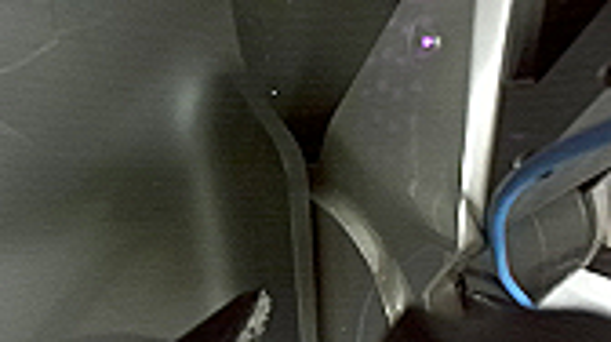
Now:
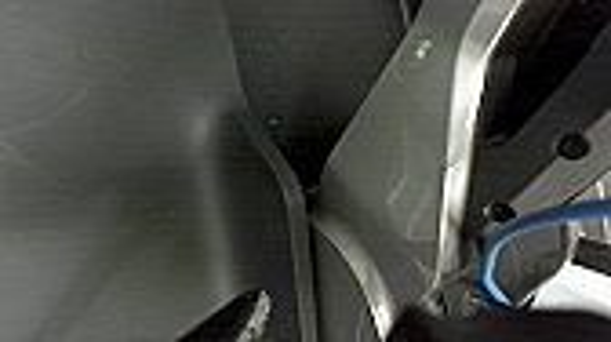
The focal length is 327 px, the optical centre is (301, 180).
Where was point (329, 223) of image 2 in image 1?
[333, 199]
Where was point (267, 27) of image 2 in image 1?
out of view
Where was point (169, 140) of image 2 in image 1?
[155, 101]
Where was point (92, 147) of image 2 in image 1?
[65, 103]
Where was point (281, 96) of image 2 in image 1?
[285, 68]
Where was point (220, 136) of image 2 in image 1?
[213, 100]
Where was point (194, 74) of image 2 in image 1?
[186, 29]
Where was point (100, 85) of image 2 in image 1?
[76, 32]
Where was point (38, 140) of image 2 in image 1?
[0, 89]
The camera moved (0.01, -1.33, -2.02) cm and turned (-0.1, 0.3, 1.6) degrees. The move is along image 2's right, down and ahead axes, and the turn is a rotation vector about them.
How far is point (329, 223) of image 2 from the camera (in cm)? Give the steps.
In image 1: (333, 199)
Lens distortion: small
Corrected for the turn = (333, 199) rotated by (0.1, -0.3, -1.6) degrees = (332, 198)
Disparity in y = 198 − 223 = -25 px
Pixels from centre = 198 − 180 = 18 px
Depth = (focal length × move down − pixels from centre × move ahead) ÷ disparity = (327 × (-1.33) − 18 × (-2.02)) ÷ (-25) = (-434.91 − (-36.36)) ÷ (-25) = -398.55 ÷ (-25) = 15.9 cm
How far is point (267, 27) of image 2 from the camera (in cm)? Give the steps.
In image 1: out of view, so can't triangulate
Depth ≈ 22.7 cm
